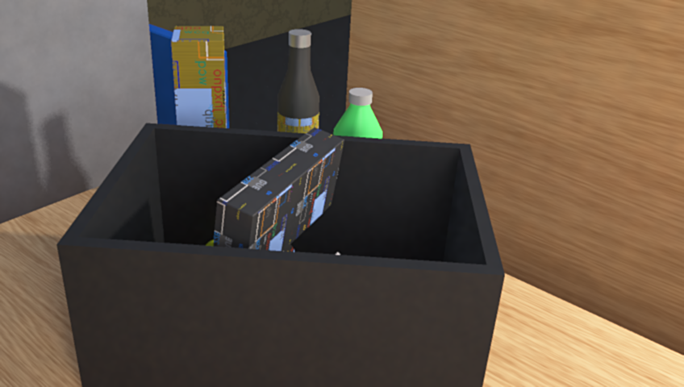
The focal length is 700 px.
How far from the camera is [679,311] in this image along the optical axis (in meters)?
1.134

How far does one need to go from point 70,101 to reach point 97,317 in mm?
624

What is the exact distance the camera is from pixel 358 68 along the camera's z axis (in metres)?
1.396

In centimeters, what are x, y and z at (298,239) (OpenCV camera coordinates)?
(-5.5, 5.7, 87.3)

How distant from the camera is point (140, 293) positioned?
61.4 cm

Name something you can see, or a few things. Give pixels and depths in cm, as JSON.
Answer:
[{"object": "box", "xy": [281, 195], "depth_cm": 65.0}]

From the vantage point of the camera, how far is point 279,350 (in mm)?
638

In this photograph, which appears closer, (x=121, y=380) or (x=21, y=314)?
(x=121, y=380)

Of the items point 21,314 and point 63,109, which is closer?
point 21,314

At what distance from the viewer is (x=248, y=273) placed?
598mm

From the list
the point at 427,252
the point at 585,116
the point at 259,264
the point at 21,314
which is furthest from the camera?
the point at 585,116

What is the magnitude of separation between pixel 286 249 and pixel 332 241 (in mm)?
136

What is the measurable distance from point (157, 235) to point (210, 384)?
0.250 m

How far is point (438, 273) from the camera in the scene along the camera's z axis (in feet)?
1.932

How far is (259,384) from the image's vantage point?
66.1 centimetres

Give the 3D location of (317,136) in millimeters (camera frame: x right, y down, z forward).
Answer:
(-26, -60, 742)

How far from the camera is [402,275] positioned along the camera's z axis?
0.591 meters

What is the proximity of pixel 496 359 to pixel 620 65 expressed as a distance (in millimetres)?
549
